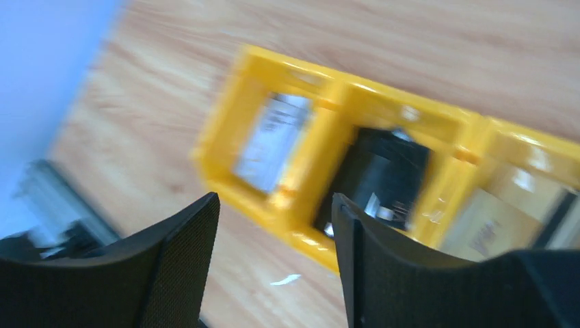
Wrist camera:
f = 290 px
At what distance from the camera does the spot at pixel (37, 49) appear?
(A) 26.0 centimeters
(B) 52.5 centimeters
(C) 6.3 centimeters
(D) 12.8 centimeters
B
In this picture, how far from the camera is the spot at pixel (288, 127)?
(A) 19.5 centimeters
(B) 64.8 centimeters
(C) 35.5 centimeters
C
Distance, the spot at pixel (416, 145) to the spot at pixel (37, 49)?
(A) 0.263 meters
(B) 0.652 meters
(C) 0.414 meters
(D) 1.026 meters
B
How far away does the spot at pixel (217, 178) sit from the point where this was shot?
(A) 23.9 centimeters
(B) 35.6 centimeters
B
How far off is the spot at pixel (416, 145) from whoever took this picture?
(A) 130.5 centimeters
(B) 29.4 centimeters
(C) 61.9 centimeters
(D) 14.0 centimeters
B
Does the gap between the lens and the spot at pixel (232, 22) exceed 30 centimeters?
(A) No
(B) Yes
B
